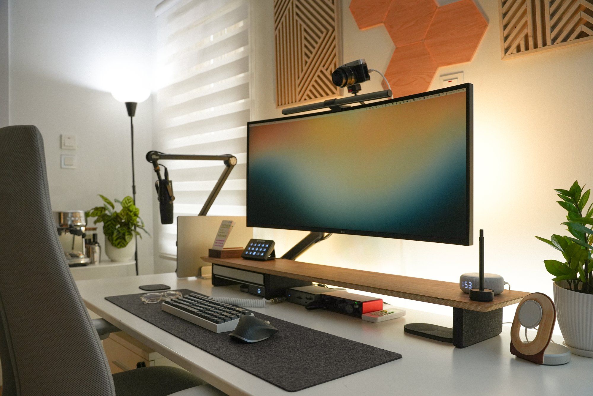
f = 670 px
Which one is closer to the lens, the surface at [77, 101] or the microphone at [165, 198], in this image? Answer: Comparing the surface at [77, 101] and the microphone at [165, 198], the smaller distance from the camera belongs to the microphone at [165, 198].
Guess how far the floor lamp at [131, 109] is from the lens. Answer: Seen from the camera, the floor lamp at [131, 109] lies at a depth of 12.1 ft.
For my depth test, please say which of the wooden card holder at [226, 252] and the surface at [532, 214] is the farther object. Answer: Checking the wooden card holder at [226, 252] against the surface at [532, 214], the farther from the camera turns out to be the wooden card holder at [226, 252].
